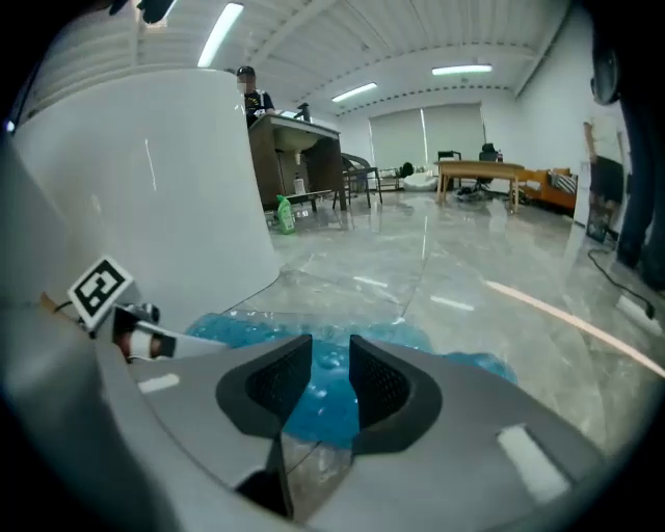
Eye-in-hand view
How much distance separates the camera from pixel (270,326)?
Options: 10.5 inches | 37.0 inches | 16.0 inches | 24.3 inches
10.5 inches
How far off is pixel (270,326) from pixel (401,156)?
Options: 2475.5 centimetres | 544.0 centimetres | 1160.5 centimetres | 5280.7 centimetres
544.0 centimetres
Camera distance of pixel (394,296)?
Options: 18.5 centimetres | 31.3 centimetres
31.3 centimetres
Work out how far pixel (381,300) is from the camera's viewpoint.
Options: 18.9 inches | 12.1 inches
12.1 inches
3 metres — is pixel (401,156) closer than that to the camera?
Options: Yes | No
No
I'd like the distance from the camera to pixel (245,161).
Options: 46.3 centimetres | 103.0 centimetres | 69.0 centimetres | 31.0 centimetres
31.0 centimetres
